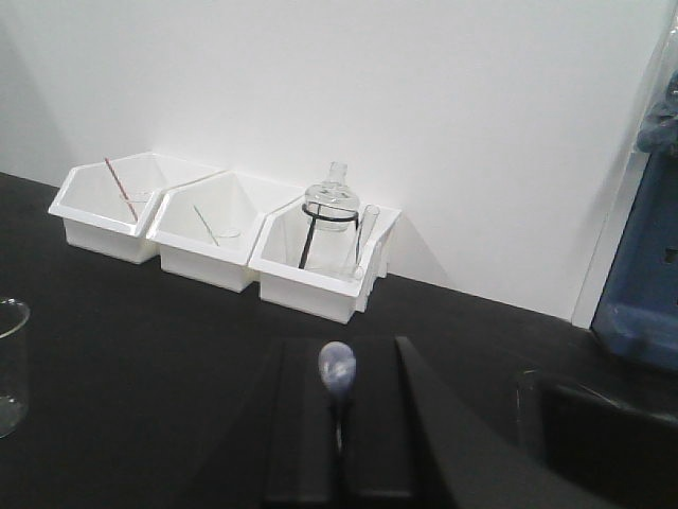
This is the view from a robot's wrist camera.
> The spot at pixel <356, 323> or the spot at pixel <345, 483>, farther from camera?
The spot at pixel <356, 323> is further.
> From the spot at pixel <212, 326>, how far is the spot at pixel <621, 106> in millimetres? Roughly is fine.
Somewhere around 626 millimetres.
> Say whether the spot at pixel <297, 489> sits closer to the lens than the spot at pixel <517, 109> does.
Yes.
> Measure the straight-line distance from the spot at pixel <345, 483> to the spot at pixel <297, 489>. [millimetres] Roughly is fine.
Around 8 millimetres.
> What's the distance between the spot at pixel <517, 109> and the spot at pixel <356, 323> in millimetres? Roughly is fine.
Straight line: 390 millimetres.
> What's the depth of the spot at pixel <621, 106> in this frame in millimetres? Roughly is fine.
About 729 millimetres from the camera.
